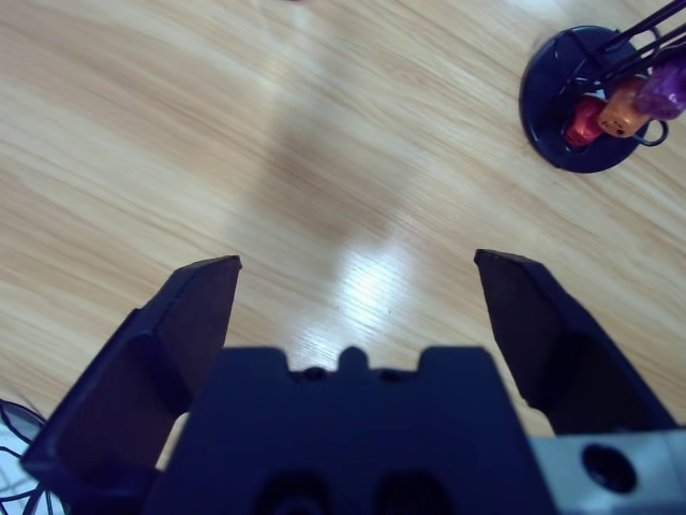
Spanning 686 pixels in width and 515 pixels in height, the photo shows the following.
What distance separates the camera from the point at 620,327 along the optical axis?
283mm

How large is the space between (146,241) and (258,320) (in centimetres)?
10.6

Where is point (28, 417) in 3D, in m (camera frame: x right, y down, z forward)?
(-0.280, 0.126, 0.264)

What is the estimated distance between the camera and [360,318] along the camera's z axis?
0.881 ft

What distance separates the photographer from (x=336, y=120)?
0.242 metres

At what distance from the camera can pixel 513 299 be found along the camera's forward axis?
0.093 meters

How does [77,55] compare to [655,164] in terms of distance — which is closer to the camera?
[77,55]

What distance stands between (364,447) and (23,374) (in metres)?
0.357

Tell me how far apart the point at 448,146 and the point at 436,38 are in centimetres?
7.9

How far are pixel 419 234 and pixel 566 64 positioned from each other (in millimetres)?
167

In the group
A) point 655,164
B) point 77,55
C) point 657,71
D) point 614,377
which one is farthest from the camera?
point 655,164

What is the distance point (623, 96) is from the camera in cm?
18.5

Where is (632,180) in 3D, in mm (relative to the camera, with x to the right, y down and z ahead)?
(235, -77, 262)

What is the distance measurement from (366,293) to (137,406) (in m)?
0.206

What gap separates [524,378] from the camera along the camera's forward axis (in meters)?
0.086

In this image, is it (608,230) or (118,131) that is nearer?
(118,131)

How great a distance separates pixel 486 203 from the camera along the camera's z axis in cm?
25.9

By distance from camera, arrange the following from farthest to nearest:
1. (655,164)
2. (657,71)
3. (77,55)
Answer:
1. (655,164)
2. (77,55)
3. (657,71)

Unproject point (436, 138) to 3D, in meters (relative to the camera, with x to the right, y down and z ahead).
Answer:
(0.066, -0.104, 0.249)

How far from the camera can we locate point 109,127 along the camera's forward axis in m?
0.233

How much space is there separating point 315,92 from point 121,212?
0.174 metres

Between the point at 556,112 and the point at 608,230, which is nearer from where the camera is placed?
the point at 556,112

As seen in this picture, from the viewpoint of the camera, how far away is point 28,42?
219 millimetres
